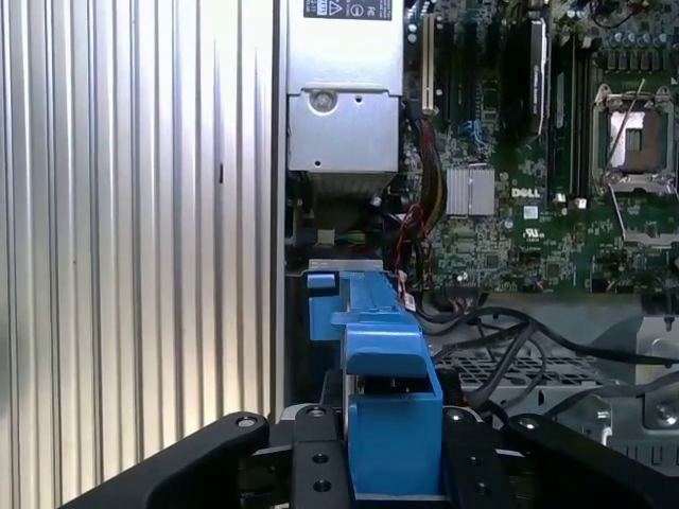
how far away is the blue carrier seen at <387, 362> from the camera in this shot
Tell me briefly.
0.106 meters, roughly.
how far away is the spot at pixel <382, 186> from the camera in this shot
Tell me briefly.
0.287 meters, roughly.
how far away is the spot at pixel <475, 103> from the camera in this shot
Tell me briefly.
0.381 meters, roughly.
how far away is the spot at pixel <403, 148> from the camera in this shot
Tell me briefly.
0.376 meters, roughly.
